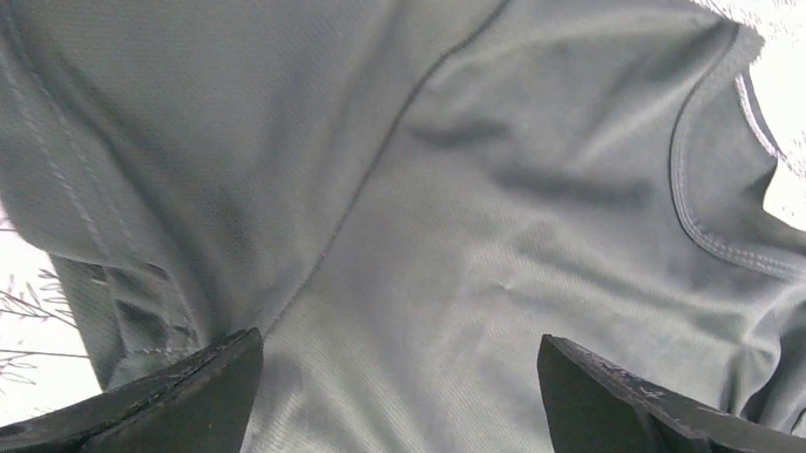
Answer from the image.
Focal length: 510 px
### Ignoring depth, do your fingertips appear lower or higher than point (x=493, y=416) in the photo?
higher

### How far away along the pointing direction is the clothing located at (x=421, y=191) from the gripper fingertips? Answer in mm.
approximately 56 mm

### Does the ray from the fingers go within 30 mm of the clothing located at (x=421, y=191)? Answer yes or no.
yes

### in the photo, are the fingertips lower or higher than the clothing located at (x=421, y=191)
lower

